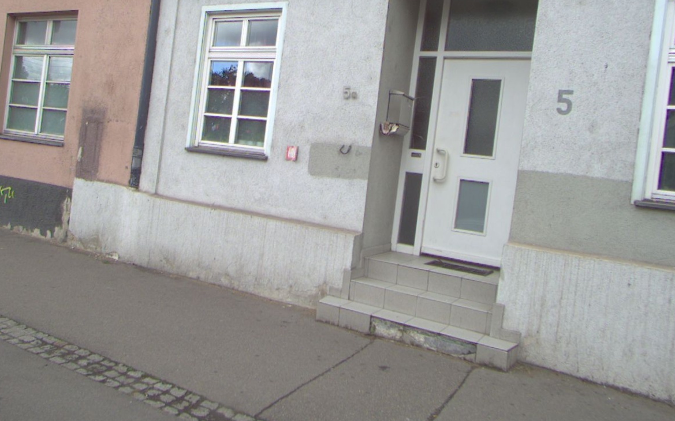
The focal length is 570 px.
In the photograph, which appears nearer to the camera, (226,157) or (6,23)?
(226,157)

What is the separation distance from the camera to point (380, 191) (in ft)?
19.7

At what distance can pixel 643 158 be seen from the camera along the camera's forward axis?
475 cm

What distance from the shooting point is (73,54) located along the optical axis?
7.63 meters

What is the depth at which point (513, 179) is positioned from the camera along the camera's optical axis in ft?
19.8

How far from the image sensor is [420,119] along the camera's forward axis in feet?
22.6

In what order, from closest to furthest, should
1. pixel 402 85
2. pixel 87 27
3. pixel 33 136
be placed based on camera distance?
pixel 402 85, pixel 87 27, pixel 33 136

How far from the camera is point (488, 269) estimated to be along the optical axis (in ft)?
19.9

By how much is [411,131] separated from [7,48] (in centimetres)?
628

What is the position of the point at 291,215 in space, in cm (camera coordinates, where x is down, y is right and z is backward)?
(5, -50, -608)

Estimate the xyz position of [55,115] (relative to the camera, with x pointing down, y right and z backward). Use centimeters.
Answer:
(-132, -411, -783)

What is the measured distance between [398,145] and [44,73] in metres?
5.36

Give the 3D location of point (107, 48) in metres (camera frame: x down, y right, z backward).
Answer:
(-2.06, -3.03, -7.13)

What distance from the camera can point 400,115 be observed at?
231 inches

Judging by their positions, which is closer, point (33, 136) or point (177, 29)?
point (177, 29)

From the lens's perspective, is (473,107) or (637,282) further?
(473,107)

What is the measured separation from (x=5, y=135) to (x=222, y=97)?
385 centimetres

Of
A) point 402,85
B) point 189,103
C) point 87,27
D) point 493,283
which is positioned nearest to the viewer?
point 493,283

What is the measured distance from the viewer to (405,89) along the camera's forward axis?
6.25 meters

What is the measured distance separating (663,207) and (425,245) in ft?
7.77

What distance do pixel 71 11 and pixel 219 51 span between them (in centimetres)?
263

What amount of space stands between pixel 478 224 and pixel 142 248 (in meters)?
3.88

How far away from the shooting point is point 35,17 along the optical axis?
7921mm
